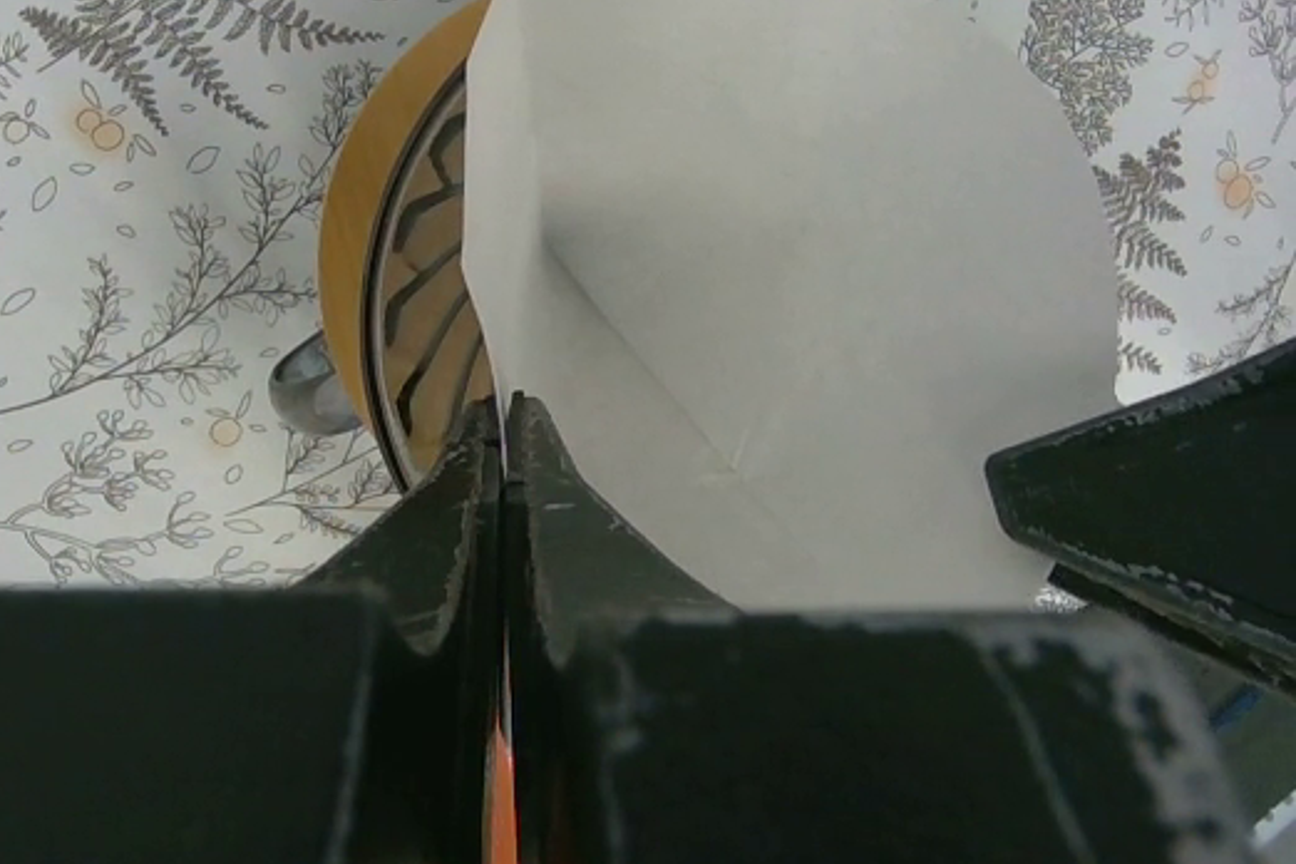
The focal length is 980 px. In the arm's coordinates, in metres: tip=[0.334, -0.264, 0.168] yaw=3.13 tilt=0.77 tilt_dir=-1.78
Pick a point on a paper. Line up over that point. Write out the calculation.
Paper: pixel (790, 256)
Going straight down, the gripper lands at: (415, 304)
Offset right in the image ≈ 0.048 m
Offset up in the image ≈ 0.026 m
Image right, in the arm's axes = (cos(yaw), sin(yaw)) = (cos(3.13), sin(3.13)) = (-1.000, 0.012)
Image up, in the arm's axes = (-sin(yaw), cos(yaw)) = (-0.012, -1.000)
Move = offset right × image right + offset up × image up = 0.048 × (-1.000, 0.012) + 0.026 × (-0.012, -1.000) = (-0.048, -0.025) m
New position = tip + move = (0.334, -0.264) + (-0.048, -0.025) = (0.286, -0.289) m
Length of the move = √((-0.048)² + (-0.025)²) = 0.054 m
Already lined up (within 0.02 m)? 0.054 ≥ 0.02, so no
